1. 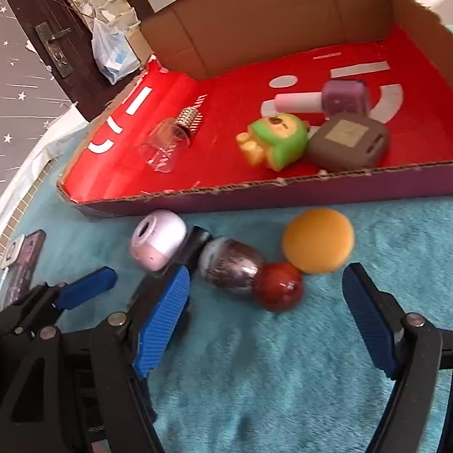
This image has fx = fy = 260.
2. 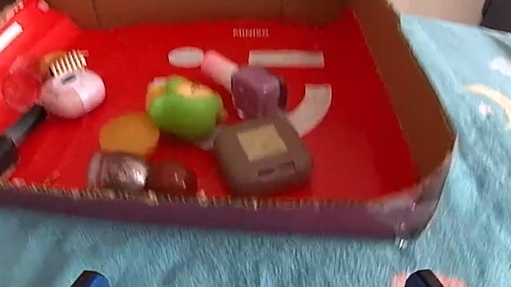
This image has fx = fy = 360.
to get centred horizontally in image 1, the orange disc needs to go left.
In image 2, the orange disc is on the left.
